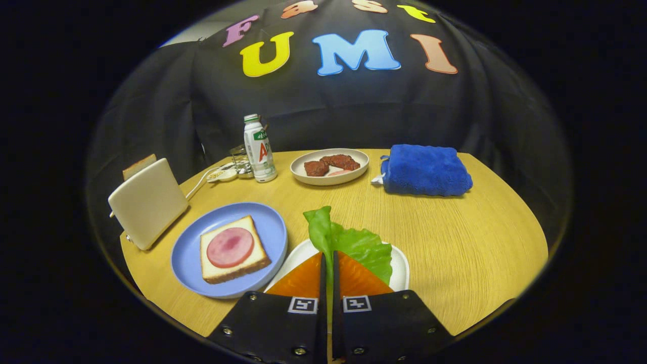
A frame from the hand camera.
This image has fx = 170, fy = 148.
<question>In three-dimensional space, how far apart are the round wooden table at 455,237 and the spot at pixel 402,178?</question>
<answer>approx. 6.3 in</answer>
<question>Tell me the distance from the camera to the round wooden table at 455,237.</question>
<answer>approx. 7.3 in</answer>
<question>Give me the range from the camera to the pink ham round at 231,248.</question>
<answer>approx. 7.3 in</answer>
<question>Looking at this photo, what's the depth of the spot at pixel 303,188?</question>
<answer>approx. 14.9 in</answer>
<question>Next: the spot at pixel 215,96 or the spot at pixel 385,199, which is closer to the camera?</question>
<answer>the spot at pixel 385,199</answer>
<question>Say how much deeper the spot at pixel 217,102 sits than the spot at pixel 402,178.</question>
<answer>approx. 15.3 in</answer>
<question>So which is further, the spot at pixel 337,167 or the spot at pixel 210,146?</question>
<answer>the spot at pixel 210,146</answer>
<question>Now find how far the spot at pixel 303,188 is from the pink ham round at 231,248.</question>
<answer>approx. 9.0 in</answer>
